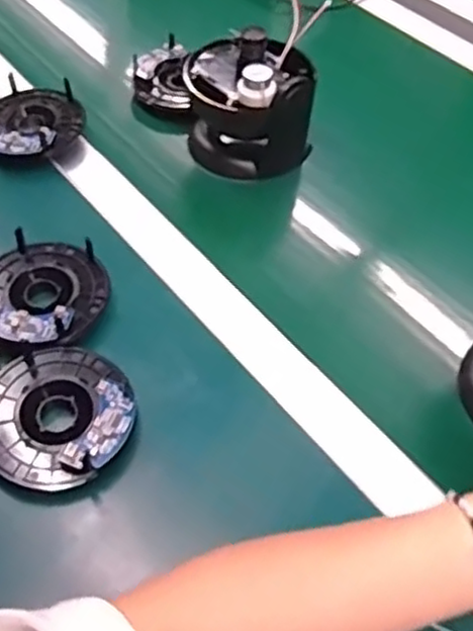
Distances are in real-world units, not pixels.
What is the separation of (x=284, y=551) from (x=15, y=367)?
0.232 metres

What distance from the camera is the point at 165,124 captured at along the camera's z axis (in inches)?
28.80

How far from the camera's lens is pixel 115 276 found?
1.774 ft

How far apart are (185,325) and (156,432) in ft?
0.277

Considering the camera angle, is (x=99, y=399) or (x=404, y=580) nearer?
(x=404, y=580)

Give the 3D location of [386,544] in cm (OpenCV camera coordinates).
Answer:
(7.5, 11.5, 36.5)

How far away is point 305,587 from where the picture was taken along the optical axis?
35.2 centimetres

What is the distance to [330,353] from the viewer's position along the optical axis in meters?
0.736

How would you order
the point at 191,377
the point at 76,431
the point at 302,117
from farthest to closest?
the point at 302,117 > the point at 191,377 > the point at 76,431

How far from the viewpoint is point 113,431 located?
0.452 metres

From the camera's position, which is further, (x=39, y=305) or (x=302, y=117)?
(x=302, y=117)

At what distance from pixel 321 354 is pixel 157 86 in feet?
1.069

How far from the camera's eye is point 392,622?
14.14 inches

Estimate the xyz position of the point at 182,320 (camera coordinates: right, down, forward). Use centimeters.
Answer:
(-4.1, 0.3, 52.7)

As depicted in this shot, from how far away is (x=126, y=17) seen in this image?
1154 millimetres

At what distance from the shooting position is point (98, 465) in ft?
1.445

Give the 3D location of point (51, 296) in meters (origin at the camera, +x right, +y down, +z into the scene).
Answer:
(-0.143, -0.014, 0.529)

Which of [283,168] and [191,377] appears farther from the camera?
[283,168]

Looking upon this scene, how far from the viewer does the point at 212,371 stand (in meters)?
0.509

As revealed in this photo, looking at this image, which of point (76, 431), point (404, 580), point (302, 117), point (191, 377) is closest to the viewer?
point (404, 580)

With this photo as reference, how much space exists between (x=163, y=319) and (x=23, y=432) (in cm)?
13.4

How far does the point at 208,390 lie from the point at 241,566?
167 millimetres

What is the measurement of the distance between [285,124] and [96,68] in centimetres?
69.0
